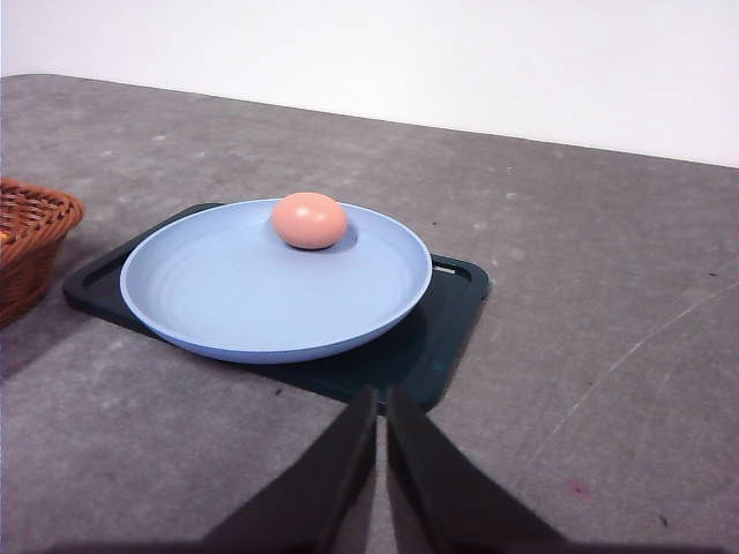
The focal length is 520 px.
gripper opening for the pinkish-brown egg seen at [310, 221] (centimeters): 5.8
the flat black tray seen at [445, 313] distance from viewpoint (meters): 0.352
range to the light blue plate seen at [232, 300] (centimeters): 34.8
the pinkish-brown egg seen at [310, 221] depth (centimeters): 38.4
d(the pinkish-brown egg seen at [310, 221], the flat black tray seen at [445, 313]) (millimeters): 120
